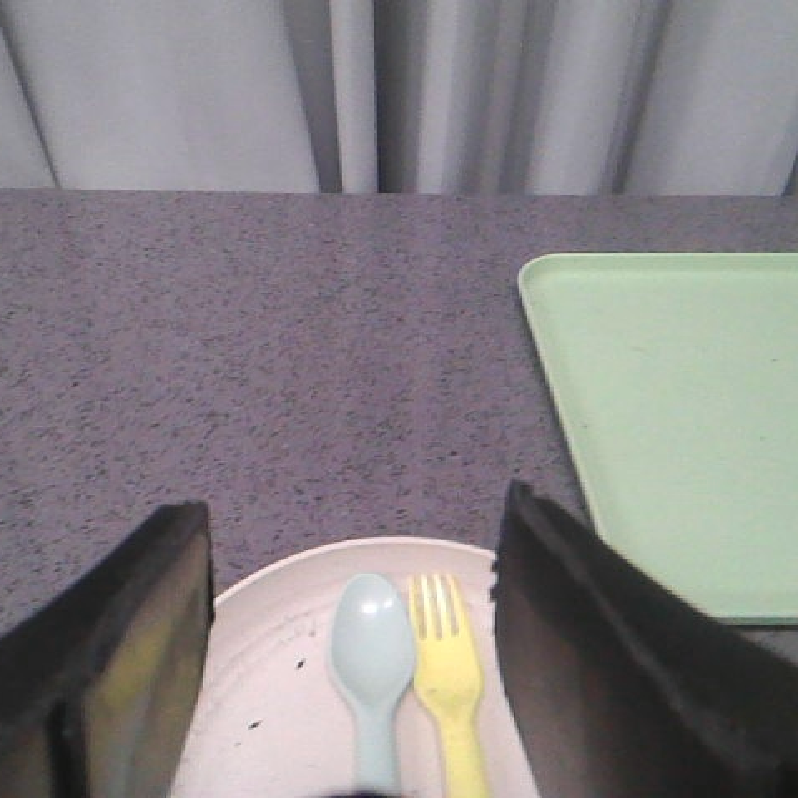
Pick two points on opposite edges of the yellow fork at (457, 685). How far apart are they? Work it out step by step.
Real size ≈ 2.7 cm
Edges: (411, 687), (484, 684)
Apparent size = √((484 - 411)² + (687 - 684)²) = 73 px
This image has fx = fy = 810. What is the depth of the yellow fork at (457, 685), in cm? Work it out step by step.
Distance = focal length · real size / apparent size = 810 · 2.7 / 73 = 30.0 cm
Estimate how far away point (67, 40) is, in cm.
54.6
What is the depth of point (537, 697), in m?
0.100
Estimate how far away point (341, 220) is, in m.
0.586
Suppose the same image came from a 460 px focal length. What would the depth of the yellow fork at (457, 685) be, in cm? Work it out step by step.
Distance = focal length · real size / apparent size = 460 · 2.7 / 73 = 17.0 cm
